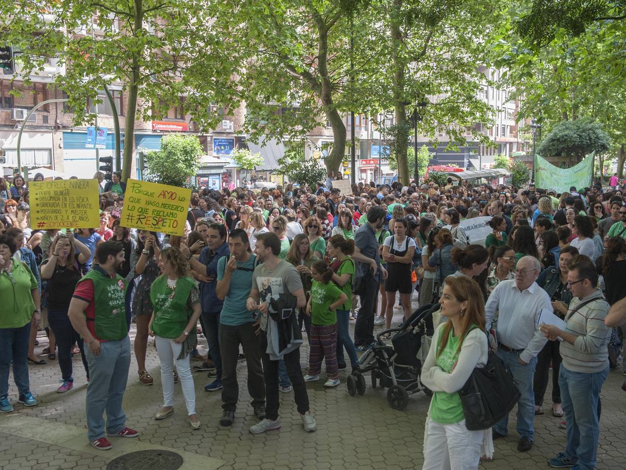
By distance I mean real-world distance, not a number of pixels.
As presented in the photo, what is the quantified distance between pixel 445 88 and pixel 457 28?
252 centimetres

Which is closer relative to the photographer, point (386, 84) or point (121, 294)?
point (121, 294)

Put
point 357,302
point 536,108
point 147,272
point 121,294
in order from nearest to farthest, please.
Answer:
point 121,294 → point 147,272 → point 357,302 → point 536,108

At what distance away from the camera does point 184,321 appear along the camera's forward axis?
6.29m

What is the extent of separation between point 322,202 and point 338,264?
308 inches

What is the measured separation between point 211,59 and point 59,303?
11049 millimetres

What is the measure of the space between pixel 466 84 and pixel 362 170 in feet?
131

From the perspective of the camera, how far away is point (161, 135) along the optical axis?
47.7m

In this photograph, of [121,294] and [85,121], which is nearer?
[121,294]

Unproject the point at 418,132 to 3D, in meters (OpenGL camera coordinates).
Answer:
(4.96, 4.83, -30.35)

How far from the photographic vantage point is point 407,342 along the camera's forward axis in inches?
256

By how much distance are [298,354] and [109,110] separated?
42.9 metres

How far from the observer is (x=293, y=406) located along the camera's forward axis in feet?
22.3

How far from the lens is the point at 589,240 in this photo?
8245 mm

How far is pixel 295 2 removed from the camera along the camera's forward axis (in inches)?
793

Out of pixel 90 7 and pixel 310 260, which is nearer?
pixel 310 260

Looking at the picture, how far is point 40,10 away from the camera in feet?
55.5

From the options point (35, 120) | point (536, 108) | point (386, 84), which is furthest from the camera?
point (35, 120)

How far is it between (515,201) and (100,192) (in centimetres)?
1172

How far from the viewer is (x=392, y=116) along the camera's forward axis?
5360cm

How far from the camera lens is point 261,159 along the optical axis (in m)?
50.5

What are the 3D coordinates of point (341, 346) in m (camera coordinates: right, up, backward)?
(0.35, -1.36, -7.89)

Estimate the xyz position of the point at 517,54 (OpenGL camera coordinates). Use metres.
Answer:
(3.48, 3.07, -10.93)
